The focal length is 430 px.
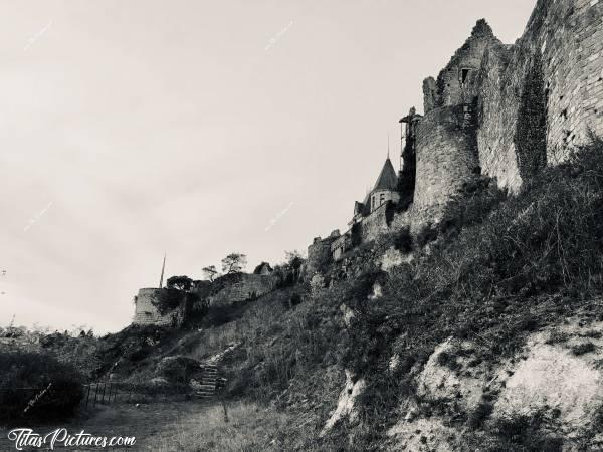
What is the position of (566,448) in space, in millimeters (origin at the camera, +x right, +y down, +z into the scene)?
(1896, 1594, 3078)

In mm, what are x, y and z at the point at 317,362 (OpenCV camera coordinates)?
(443, 3870, 12219)

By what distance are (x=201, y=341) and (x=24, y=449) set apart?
19609mm

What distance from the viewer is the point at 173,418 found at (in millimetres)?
11398

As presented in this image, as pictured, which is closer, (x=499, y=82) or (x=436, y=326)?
(x=436, y=326)

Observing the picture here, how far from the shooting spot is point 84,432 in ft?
29.6

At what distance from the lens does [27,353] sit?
38.4 ft

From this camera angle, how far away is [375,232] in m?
23.6

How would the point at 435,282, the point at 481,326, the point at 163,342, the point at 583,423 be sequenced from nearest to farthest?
the point at 583,423, the point at 481,326, the point at 435,282, the point at 163,342

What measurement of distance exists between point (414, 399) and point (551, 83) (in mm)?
8191

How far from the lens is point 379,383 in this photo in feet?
18.4

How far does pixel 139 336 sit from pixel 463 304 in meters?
35.1

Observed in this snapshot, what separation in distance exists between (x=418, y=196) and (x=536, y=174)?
276 inches

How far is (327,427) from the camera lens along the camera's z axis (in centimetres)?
612

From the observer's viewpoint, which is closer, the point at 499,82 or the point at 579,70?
the point at 579,70

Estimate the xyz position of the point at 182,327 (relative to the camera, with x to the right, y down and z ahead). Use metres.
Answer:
(-10.42, 8.93, 37.62)

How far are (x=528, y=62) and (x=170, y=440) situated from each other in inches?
479

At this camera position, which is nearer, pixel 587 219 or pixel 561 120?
pixel 587 219

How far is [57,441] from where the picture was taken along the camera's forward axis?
8.12 metres

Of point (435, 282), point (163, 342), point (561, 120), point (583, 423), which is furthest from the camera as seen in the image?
point (163, 342)

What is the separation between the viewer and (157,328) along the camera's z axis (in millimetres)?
38094

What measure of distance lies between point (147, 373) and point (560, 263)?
22.1 metres

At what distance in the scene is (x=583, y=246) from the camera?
4.94m
